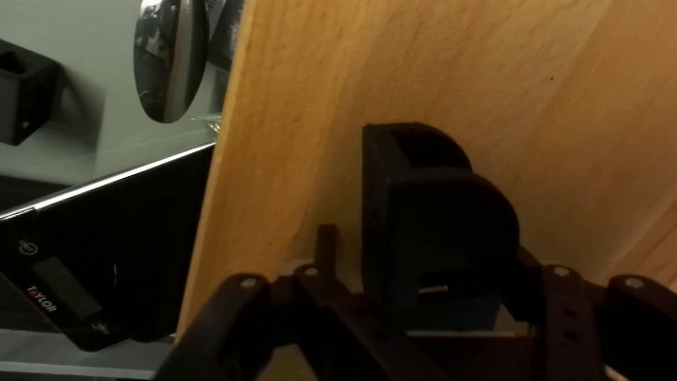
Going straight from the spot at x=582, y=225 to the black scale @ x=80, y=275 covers 33.8 cm.
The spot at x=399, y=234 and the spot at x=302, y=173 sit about 5.2 cm from each other.
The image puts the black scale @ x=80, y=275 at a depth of 29.8 cm.
